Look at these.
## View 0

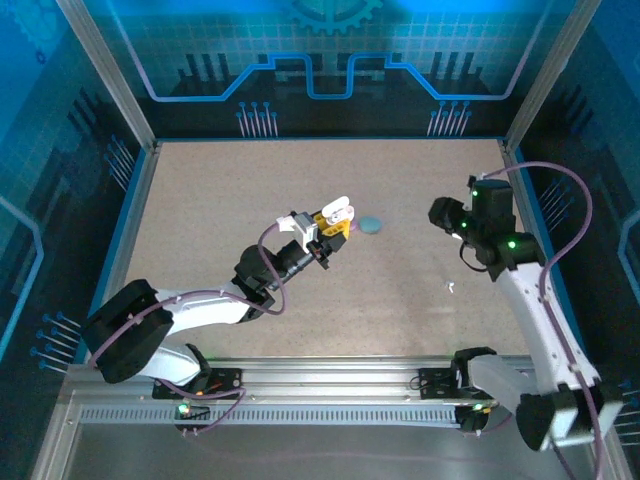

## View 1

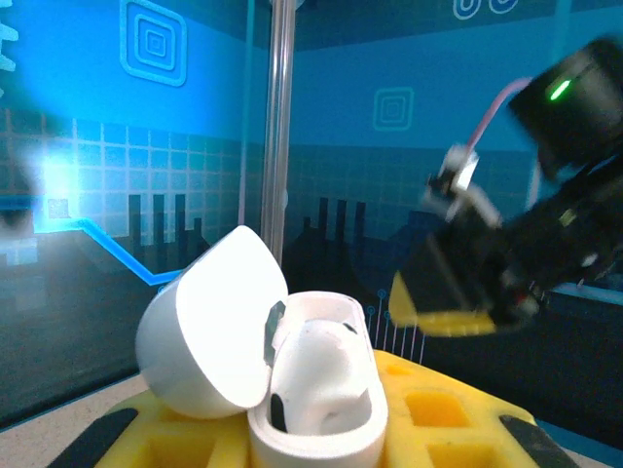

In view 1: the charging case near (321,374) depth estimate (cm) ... 6.3
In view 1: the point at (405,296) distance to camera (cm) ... 27.4
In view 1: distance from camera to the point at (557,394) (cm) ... 57.1
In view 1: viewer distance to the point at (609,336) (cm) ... 52.9
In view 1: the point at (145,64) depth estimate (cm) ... 58.8
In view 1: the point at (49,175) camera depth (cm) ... 50.3
